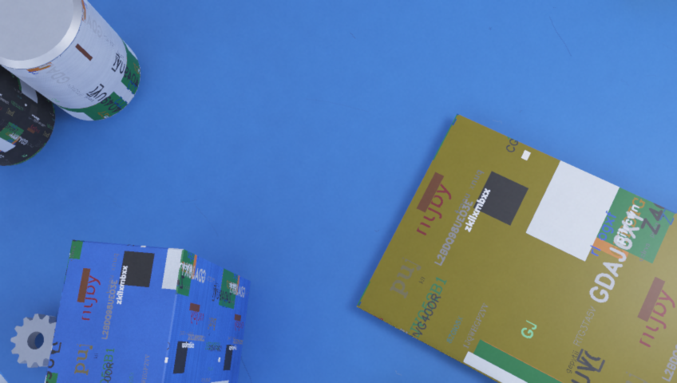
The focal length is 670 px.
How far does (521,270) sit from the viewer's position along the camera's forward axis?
0.476 m

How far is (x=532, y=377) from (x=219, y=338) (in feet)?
0.701

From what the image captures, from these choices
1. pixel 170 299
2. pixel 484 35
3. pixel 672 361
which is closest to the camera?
pixel 170 299

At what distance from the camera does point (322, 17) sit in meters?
0.552

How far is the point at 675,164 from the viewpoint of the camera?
493 millimetres

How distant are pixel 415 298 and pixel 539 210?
11.0 cm

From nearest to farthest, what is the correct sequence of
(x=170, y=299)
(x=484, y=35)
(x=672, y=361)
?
(x=170, y=299) → (x=672, y=361) → (x=484, y=35)

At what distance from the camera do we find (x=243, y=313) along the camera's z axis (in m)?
0.491

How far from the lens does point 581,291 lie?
0.468m

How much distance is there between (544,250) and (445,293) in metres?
0.076

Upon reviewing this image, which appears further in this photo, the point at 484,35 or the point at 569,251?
the point at 484,35

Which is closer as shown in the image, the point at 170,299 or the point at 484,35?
the point at 170,299

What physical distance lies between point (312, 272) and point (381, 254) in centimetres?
5.3

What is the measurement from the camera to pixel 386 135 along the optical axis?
52.2cm

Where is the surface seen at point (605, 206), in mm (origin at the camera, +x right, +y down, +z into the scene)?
(192, 11, 481)

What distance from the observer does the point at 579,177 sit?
48.8 centimetres

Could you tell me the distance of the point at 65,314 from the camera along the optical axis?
1.159 feet

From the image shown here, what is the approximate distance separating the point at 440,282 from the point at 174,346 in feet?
0.672

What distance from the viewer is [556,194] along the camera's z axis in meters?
0.486

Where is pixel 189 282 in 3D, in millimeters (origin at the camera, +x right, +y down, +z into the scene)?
(-82, 50, 368)

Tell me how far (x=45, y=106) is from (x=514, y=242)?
38.1 cm

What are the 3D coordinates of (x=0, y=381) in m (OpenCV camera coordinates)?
(-0.606, 0.340, 1.199)
